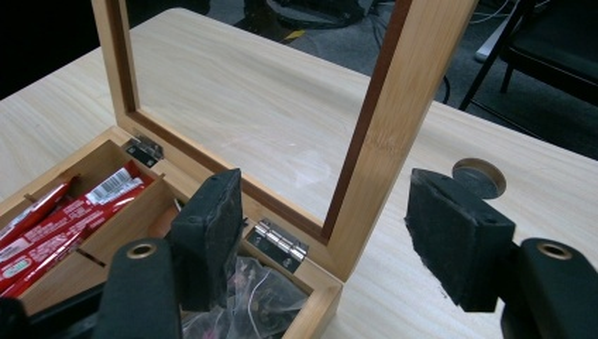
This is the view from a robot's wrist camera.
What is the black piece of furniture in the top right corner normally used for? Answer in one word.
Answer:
Sitting
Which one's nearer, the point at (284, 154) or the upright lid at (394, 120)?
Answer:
The upright lid at (394, 120)
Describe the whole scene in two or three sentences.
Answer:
A wooden box with compartments sits open on a light wood-grain table, with its clear-paneled lid raised. Red packets and a clear plastic bag are inside the box, and dark gripper fingers reach in from the bottom of the view. Behind the table there is a dark floor with some cables and part of a black chair.
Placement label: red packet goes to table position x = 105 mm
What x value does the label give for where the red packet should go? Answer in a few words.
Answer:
105 mm
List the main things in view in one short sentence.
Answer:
There is an open wooden box with a clear-paneled lid, red packets, a clear plastic bag, a table, a black chair and dark gripper fingers.
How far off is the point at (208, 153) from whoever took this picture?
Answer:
21.4 cm
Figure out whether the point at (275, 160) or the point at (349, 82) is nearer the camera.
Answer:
The point at (349, 82)
